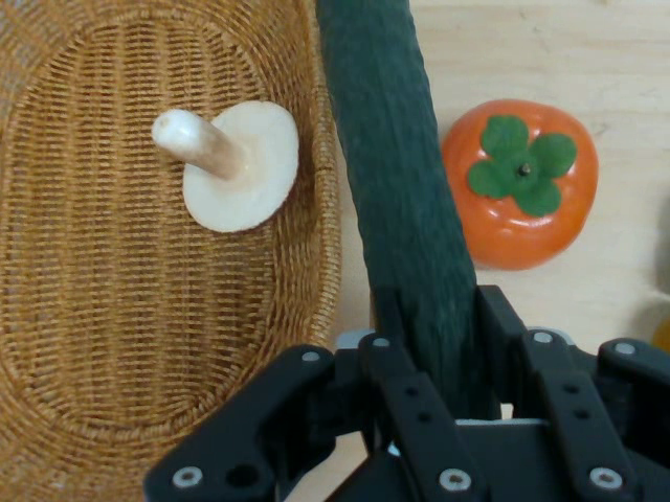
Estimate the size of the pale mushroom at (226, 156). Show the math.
Real size ~ 6.7 cm
Edge pixels: (222, 113), (235, 231)
Size in the image = sqrt((235 - 222)**2 + (231 - 113)**2) = 119 px
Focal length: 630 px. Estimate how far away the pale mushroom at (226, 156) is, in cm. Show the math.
Depth = focal length * real size / size in the image = 630 * 6.7 / 119 = 35.5 cm
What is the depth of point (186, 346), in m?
0.36
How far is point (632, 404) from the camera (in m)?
0.14
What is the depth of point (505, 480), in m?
0.10
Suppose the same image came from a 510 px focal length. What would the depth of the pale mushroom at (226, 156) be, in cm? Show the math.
Depth = focal length * real size / size in the image = 510 * 6.7 / 119 = 28.7 cm
